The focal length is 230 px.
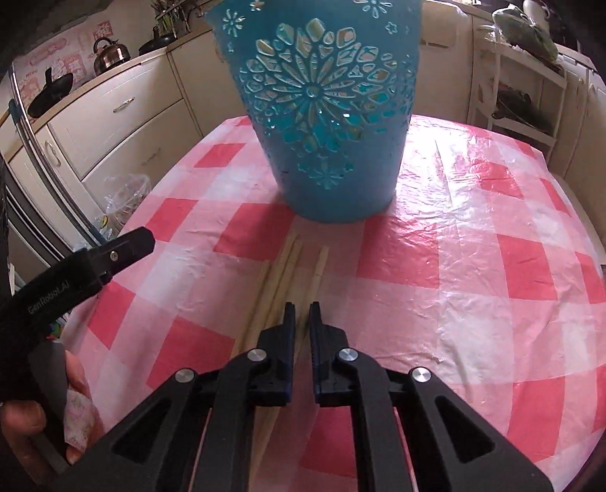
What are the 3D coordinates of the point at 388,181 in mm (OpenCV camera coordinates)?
(60, -50, 149)

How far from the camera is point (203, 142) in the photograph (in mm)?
298

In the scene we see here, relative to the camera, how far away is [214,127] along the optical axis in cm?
118.2

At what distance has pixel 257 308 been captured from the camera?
0.138 meters

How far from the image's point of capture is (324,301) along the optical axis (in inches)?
5.28

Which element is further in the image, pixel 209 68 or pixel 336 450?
pixel 209 68

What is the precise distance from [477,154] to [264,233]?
0.255m

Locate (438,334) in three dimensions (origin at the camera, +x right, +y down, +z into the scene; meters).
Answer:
(0.075, 0.045, 0.108)

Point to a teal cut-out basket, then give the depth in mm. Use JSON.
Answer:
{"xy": [326, 114], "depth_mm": 99}

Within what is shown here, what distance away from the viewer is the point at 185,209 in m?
0.214

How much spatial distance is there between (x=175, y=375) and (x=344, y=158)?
0.429 feet

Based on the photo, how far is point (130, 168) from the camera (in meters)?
0.834

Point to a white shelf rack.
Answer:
(523,87)

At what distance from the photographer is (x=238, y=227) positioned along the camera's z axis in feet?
0.604

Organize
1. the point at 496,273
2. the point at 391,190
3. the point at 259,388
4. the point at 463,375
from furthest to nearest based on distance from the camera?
1. the point at 391,190
2. the point at 496,273
3. the point at 463,375
4. the point at 259,388

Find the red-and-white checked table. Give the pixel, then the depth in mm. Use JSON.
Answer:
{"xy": [474, 265], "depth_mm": 127}

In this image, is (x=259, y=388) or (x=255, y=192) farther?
(x=255, y=192)

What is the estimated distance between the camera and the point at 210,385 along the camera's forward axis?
0.069 m

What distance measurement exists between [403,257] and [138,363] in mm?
198
